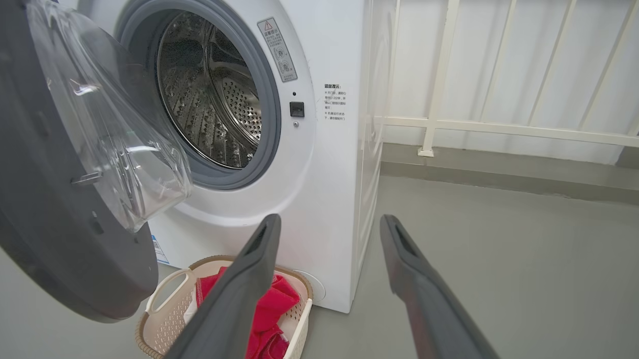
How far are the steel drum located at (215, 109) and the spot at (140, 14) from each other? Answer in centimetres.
36.8 cm.
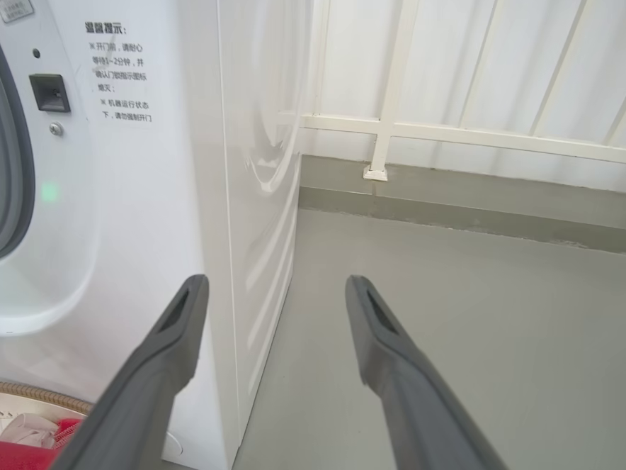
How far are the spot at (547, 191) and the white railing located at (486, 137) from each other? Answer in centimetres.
28.8 cm.
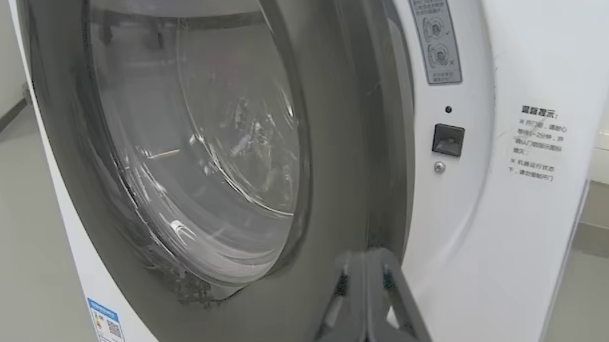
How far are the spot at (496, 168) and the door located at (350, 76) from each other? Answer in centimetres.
14.8 cm.
